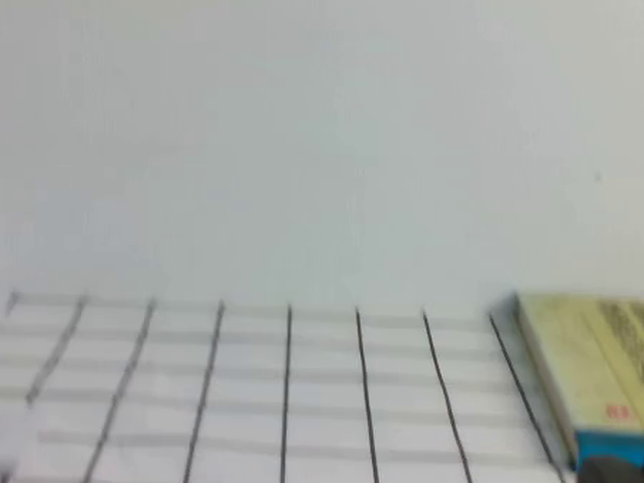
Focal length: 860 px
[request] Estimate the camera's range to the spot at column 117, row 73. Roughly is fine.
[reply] 21 inches
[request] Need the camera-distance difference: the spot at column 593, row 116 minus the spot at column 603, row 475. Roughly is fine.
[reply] 18 inches
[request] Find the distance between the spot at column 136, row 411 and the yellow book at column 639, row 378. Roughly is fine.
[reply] 11 inches
